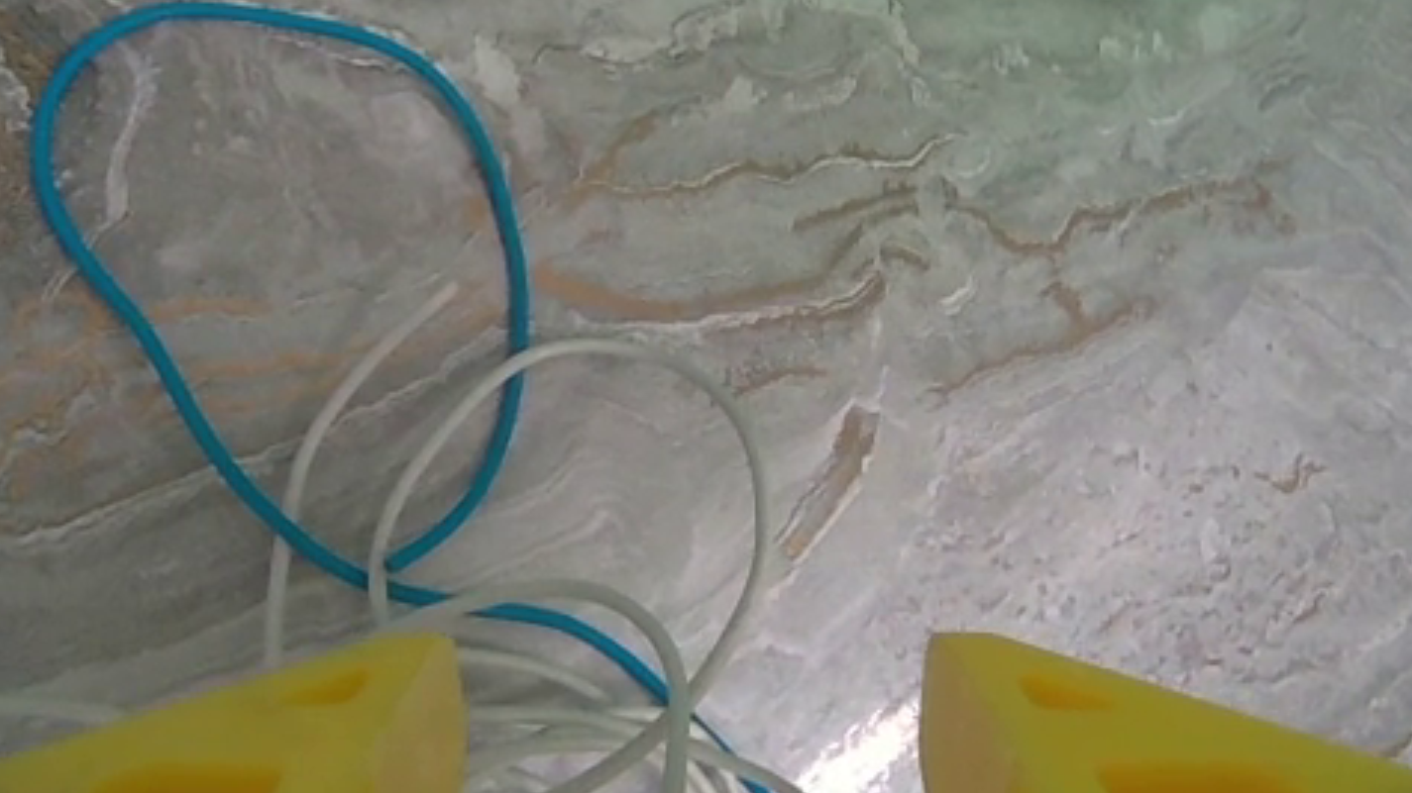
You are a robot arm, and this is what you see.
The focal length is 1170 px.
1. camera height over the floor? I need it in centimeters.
14.2 cm
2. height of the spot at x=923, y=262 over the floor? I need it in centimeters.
0.0 cm
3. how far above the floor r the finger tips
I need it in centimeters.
5.2 cm
